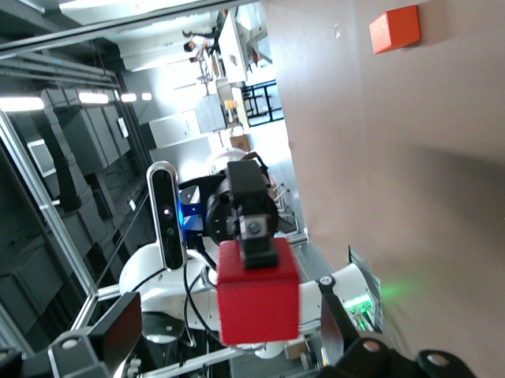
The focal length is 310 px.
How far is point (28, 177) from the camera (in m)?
1.369
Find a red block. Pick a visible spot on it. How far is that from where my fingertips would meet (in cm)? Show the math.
Where the fingertips would meet: pixel (234, 301), depth ≈ 16.4 cm
Red block: pixel (258, 299), depth ≈ 18.4 cm
Ahead = object depth - fingertip depth = 18.4 - 16.4 = 2.0 cm
Right of the fingertips ≈ 1.3 cm
Down from the fingertips ≈ 0.7 cm
Total distance = √(ahead² + right² + down²) = √(2.0² + 1.3² + 0.7²) = 2.5 cm
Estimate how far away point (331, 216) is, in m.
1.117
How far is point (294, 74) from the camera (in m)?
1.102
